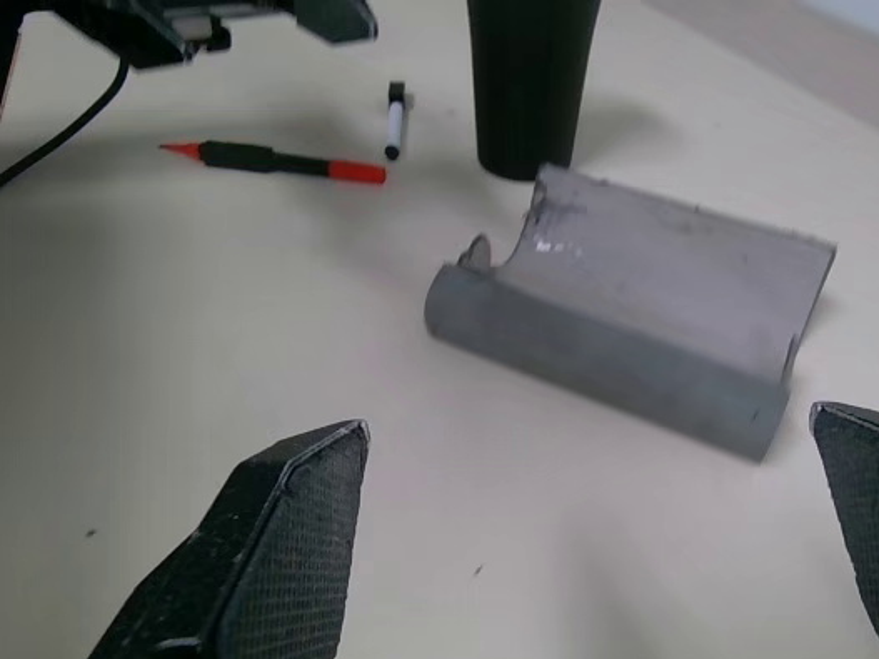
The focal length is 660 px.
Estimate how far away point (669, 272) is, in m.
0.32
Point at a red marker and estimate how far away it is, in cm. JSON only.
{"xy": [217, 154], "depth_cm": 38.3}
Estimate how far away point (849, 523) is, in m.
0.09
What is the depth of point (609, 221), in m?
0.32
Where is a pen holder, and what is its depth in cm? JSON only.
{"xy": [527, 42], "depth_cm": 33.6}
